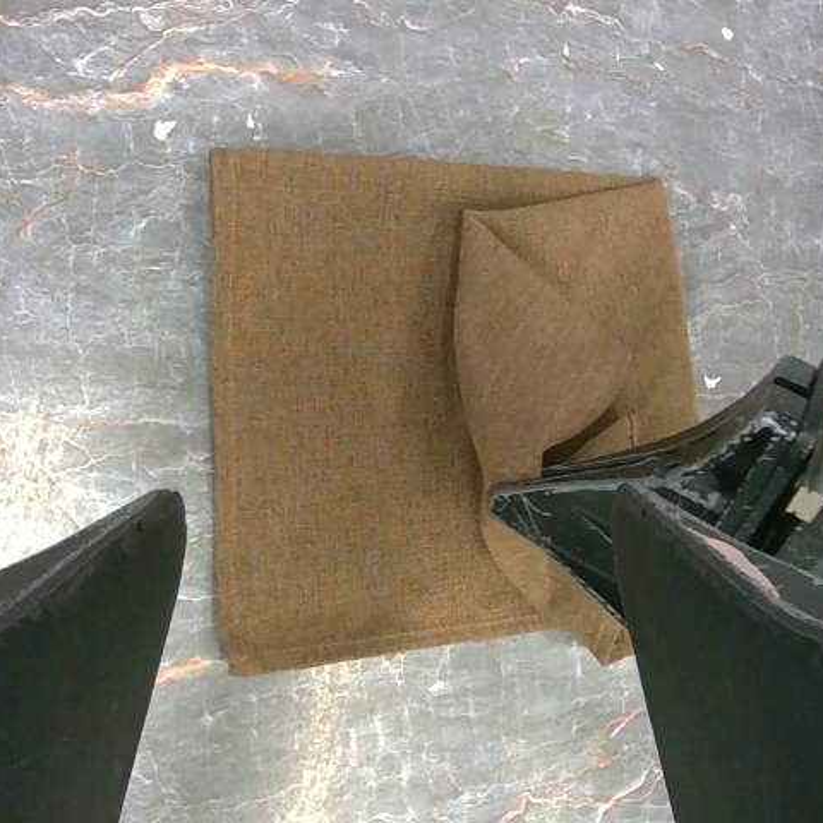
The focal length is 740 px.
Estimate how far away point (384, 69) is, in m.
0.358
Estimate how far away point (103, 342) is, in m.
0.315
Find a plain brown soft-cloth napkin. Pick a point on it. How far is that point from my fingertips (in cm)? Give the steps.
Where the fingertips would meet: pixel (394, 506), depth ≈ 14.9 cm
Plain brown soft-cloth napkin: pixel (450, 342), depth ≈ 36.4 cm
Forward = object depth − fingertip depth = 36.4 − 14.9 = 21.5 cm
Right of the fingertips ≈ 2.4 cm
Down from the fingertips ≈ -5.4 cm
Distance = √(forward² + right² + down²) = √(21.5² + 2.4² + (-5.4)²) = 22.3 cm
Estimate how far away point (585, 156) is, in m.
0.395
